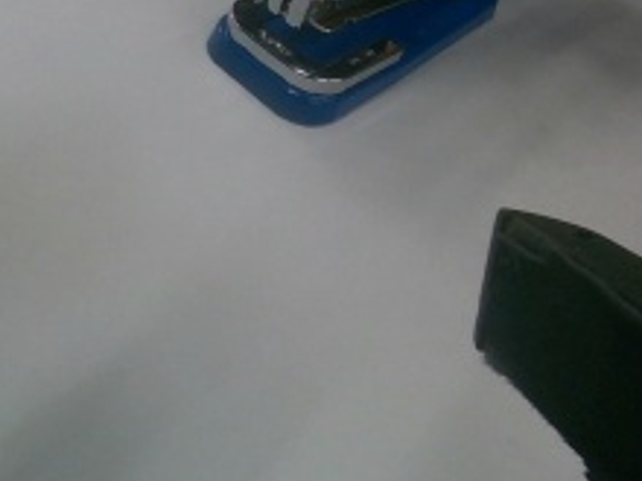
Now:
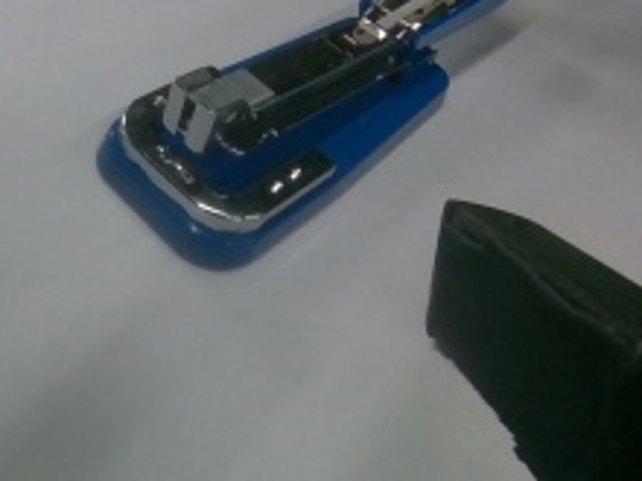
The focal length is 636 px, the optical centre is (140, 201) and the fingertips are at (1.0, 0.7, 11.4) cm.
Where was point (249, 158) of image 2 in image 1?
[335, 35]
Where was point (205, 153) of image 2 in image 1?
[301, 29]
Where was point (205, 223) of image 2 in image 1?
[301, 86]
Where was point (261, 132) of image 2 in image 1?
[345, 15]
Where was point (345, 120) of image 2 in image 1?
[411, 19]
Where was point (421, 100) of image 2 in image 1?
[474, 11]
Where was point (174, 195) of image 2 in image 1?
[274, 66]
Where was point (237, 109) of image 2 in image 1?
out of view
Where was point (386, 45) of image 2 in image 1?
out of view
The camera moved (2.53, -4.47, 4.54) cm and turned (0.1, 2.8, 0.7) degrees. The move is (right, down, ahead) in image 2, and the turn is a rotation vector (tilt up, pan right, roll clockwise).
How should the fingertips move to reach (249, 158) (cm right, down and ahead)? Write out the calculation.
In image 1: (335, 35)
Lens distortion: small
Corrected for the turn = (335, 35) rotated by (-0.1, -2.8, -0.7) degrees = (299, 36)
Shift in y = 36 - 158 = -122 px
Pixels from centre = 36 - 201 = -165 px
Depth = (focal length × move down - pixels from centre × move ahead) / shift = (636 × (-4.47) - (-165) × 4.54) / (-122) = (-2842.92 - (-749.1)) / (-122) = -2093.82 / (-122) = 17.2 cm
Right of the camera = (x - centre x) × depth / focal length = (249 - 140) × 17.2 / 636 = 2.9 cm
Down from the camera = (y - centre y) × depth / focal length = (158 - 201) × 17.2 / 636 = -1.2 cm
From the fingertips = (right, down, depth) - fingertips = (2.9, -1.2, 17.2) - (1.0, 0.7, 11.4) = (1.9, -1.9, 5.8) cm
Would closing now pinch that exact spot? no
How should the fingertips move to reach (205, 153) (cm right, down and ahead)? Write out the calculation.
In image 1: (301, 29)
Lens distortion: small
Corrected for the turn = (301, 29) rotated by (-0.1, -2.8, -0.7) degrees = (266, 30)
Shift in y = 30 - 153 = -123 px
Pixels from centre = 30 - 201 = -171 px
Depth = (focal length × move down - pixels from centre × move ahead) / shift = (636 × (-4.47) - (-171) × 4.54) / (-123) = (-2842.92 - (-776.34)) / (-123) = -2066.58 / (-123) = 16.8 cm
Right of the camera = (x - centre x) × depth / focal length = (205 - 140) × 16.8 / 636 = 1.7 cm
Down from the camera = (y - centre y) × depth / focal length = (153 - 201) × 16.8 / 636 = -1.3 cm
From the fingertips = (right, down, depth) - fingertips = (1.7, -1.3, 16.8) - (1.0, 0.7, 11.4) = (0.7, -2.0, 5.4) cm
Would closing now pinch that exact spot? no
